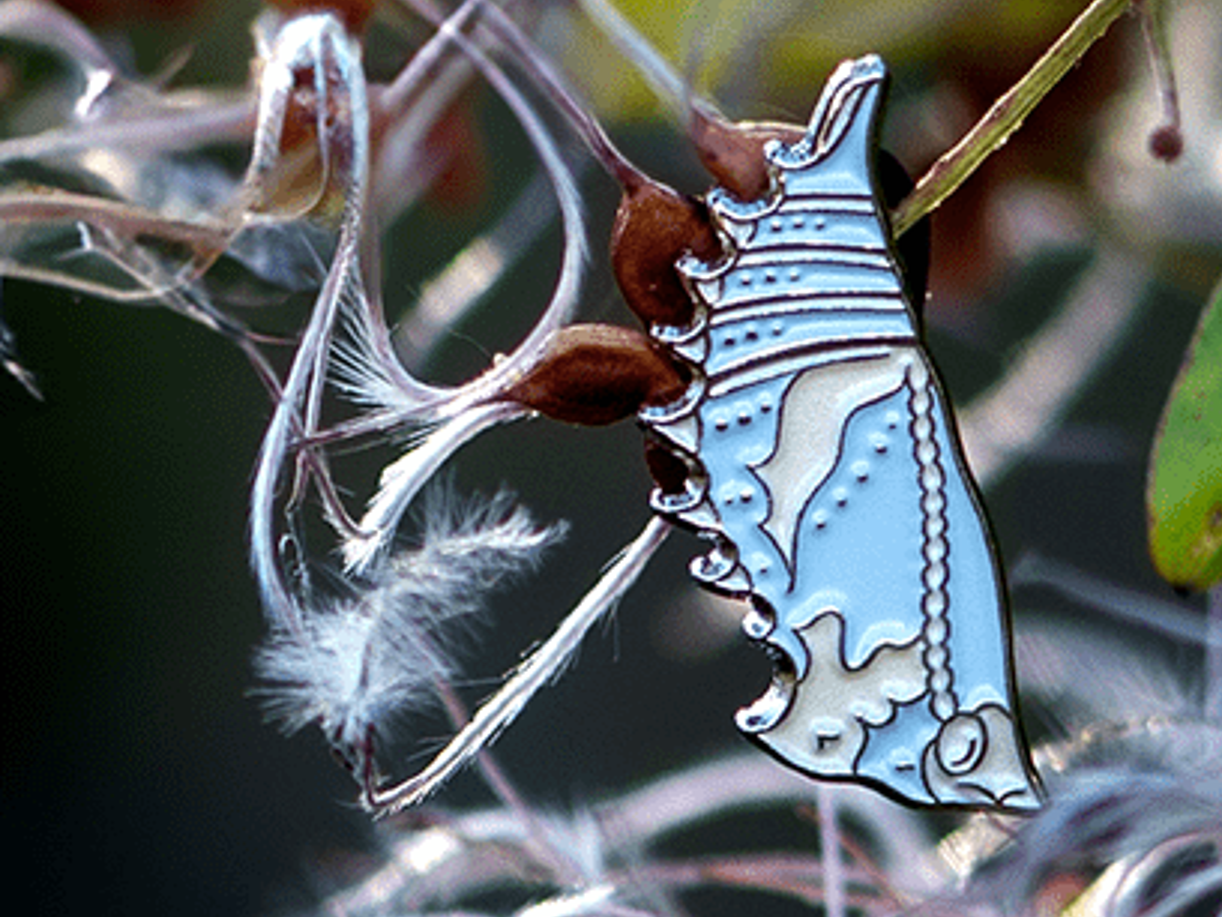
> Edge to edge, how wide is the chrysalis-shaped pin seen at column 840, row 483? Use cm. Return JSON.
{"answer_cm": 1.3}
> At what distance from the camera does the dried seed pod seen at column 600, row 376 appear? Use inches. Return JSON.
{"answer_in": 5.1}
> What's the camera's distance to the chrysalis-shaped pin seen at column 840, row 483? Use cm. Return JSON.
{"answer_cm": 13.2}
